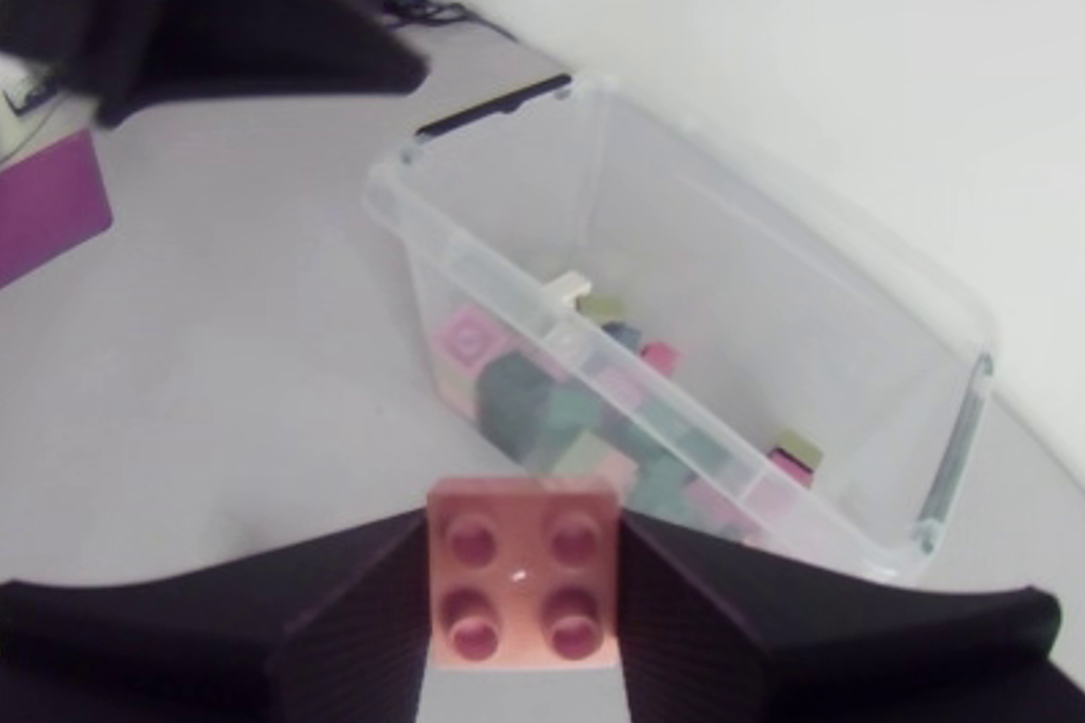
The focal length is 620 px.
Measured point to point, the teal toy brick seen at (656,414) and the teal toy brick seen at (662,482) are 2.3 inches apart.
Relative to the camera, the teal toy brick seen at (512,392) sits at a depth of 12.2 inches.
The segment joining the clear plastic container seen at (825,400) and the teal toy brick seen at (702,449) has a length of 8.0 inches.
